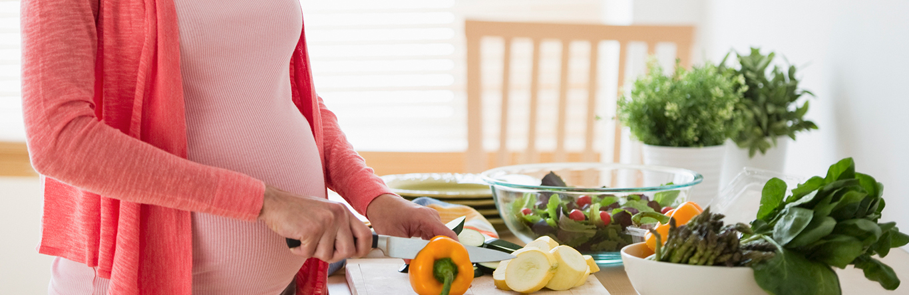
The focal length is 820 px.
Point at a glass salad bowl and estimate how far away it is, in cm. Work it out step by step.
Location: (585, 200)
Opposite edges: (496, 204), (687, 197)
Span in the image = √((687 − 496)² + (204 − 197)²) = 191 px
Physical span ≈ 25.1 cm
Depth = focal length × physical span ÷ span in the image = 820 × 25.1 ÷ 191 = 107.8 cm
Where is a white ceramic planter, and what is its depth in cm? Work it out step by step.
Location: (692, 163)
Opposite edges: (643, 145), (719, 178)
Span in the image = √((719 − 643)² + (178 − 145)²) = 83 px
Physical span ≈ 13.3 cm
Depth = focal length × physical span ÷ span in the image = 820 × 13.3 ÷ 83 = 131.4 cm
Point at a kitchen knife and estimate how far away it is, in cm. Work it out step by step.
Location: (416, 245)
Opposite edges: (287, 240), (513, 256)
Span in the image = √((513 − 287)² + (256 − 240)²) = 227 px
Physical span ≈ 24.6 cm
Depth = focal length × physical span ÷ span in the image = 820 × 24.6 ÷ 227 = 88.9 cm
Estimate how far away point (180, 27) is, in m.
0.870
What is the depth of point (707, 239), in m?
0.793
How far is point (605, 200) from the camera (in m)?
1.053
